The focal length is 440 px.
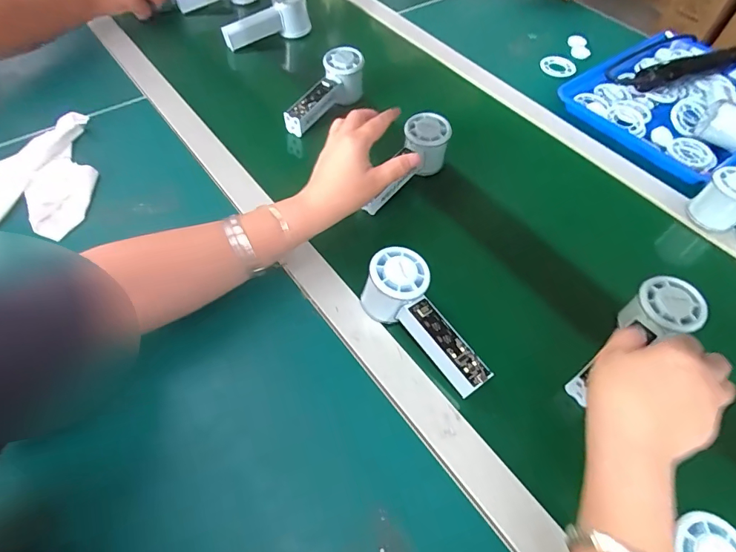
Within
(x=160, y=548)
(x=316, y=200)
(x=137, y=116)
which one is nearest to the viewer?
(x=160, y=548)

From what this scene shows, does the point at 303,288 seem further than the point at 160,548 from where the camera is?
Yes

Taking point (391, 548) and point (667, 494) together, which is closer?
point (667, 494)

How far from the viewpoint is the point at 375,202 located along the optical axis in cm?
52.7

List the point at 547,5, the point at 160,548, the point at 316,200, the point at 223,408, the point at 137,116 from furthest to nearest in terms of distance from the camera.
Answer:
the point at 547,5, the point at 137,116, the point at 316,200, the point at 223,408, the point at 160,548

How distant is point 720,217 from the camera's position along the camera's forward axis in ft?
1.757

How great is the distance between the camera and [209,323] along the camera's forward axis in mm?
416

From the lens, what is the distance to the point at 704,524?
302 millimetres

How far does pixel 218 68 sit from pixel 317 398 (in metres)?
0.673

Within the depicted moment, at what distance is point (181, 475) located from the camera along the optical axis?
35.7 centimetres

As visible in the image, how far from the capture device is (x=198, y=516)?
0.340 meters

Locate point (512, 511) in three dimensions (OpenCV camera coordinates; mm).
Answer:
(111, 183, 342)

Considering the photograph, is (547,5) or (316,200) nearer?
(316,200)

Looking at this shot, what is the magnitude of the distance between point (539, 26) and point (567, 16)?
50 millimetres

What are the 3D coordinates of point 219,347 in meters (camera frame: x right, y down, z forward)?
(-0.139, 0.067, 0.408)

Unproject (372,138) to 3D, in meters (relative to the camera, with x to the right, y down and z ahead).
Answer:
(0.003, -0.140, 0.449)

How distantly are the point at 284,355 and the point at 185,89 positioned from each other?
0.634 m

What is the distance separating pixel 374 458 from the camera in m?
0.363

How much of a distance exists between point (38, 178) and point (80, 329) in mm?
293

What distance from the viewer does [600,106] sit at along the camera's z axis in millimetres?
664

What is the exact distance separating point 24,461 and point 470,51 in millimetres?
878

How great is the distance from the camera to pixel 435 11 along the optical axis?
33.53 inches

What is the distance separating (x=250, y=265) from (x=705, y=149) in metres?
0.635
